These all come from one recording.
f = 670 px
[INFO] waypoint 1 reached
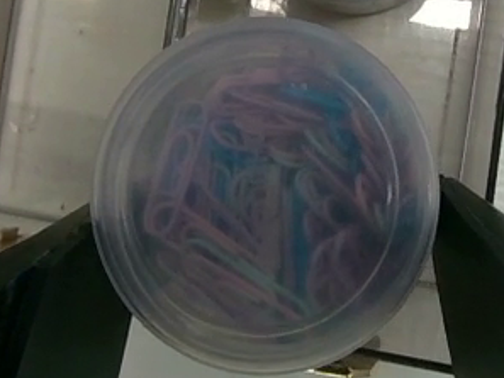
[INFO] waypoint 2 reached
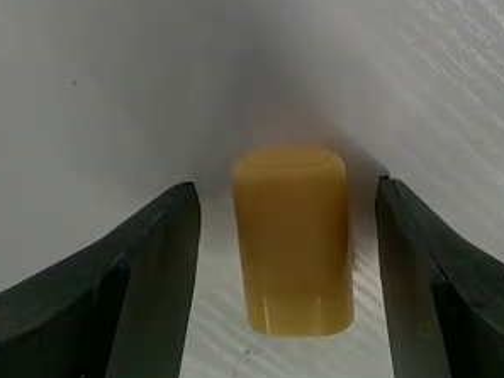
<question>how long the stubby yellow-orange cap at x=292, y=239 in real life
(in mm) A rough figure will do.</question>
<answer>39 millimeters</answer>
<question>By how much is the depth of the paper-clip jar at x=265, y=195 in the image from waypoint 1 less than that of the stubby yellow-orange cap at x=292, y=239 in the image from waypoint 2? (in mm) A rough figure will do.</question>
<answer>20 millimeters</answer>
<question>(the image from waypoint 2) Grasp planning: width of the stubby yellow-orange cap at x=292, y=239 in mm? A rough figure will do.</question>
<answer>23 millimeters</answer>
